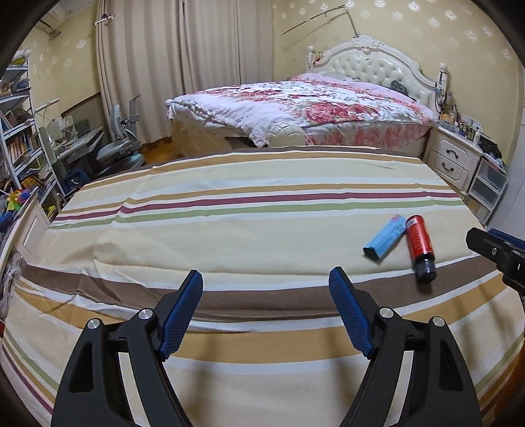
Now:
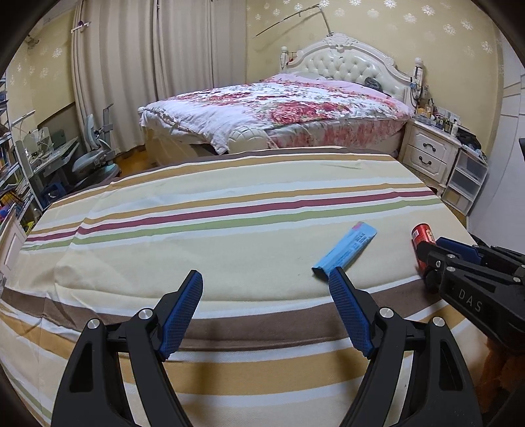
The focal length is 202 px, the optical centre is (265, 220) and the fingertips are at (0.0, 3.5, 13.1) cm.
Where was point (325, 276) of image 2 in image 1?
[375, 255]
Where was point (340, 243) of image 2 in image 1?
[384, 230]
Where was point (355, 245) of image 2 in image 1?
[395, 233]
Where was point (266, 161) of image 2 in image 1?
[311, 156]
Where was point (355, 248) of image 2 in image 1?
[396, 235]
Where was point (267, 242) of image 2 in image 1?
[321, 226]
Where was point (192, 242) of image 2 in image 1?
[250, 223]
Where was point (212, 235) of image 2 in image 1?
[269, 217]
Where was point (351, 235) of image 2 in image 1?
[392, 224]
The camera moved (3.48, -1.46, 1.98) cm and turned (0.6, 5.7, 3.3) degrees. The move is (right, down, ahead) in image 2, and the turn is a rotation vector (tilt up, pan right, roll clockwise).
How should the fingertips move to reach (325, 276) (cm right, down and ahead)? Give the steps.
Same point in image 1: (375, 255)
Lens distortion: too large to triangulate
Depth: about 15.2 cm
Right of the camera: about 4.8 cm
Down from the camera: about 4.5 cm
Offset = (right, down, depth) - fingertips = (4.8, 4.5, 15.2) - (0.0, 3.5, 13.1) = (4.8, 1.0, 2.1) cm
Would the fingertips close on that exact spot? no
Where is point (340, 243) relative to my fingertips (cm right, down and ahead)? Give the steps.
Same point in image 1: (384, 230)
Lens distortion: too large to triangulate
Depth: about 16.7 cm
Right of the camera: about 6.6 cm
Down from the camera: about 2.0 cm
Offset = (right, down, depth) - fingertips = (6.6, 2.0, 16.7) - (0.0, 3.5, 13.1) = (6.6, -1.5, 3.6) cm
Would the fingertips close on that exact spot? no
